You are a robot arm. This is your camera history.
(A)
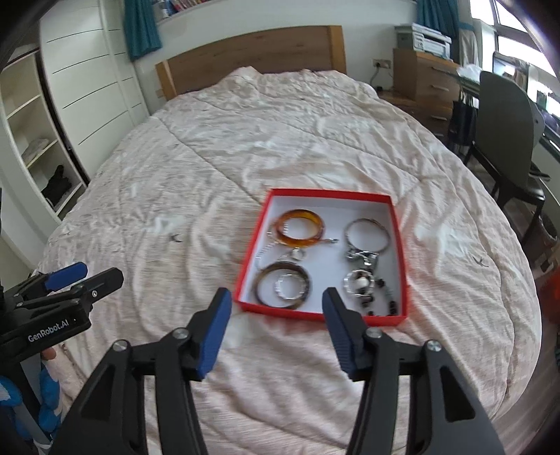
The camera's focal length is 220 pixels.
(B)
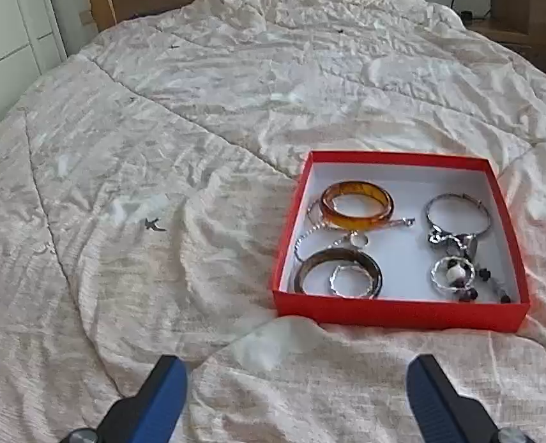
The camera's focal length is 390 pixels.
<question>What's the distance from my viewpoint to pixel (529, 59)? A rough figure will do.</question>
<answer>139 centimetres</answer>
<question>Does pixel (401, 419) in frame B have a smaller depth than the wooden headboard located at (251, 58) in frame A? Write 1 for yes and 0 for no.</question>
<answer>1</answer>
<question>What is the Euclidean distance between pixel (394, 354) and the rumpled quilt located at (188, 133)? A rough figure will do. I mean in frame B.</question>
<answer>48 centimetres</answer>
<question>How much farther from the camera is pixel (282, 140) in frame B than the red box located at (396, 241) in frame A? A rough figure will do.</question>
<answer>26 centimetres</answer>
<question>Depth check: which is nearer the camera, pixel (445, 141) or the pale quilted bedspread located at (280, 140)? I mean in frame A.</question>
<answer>the pale quilted bedspread located at (280, 140)</answer>
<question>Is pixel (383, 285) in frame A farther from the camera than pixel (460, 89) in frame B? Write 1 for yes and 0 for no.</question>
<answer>0</answer>
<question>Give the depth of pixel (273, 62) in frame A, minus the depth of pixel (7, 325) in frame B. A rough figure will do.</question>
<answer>92 centimetres</answer>
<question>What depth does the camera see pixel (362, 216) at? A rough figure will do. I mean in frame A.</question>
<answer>34 centimetres</answer>
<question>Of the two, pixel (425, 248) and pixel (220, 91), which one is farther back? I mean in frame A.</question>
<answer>pixel (220, 91)</answer>
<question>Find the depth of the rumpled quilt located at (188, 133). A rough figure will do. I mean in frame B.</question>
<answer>61 centimetres</answer>
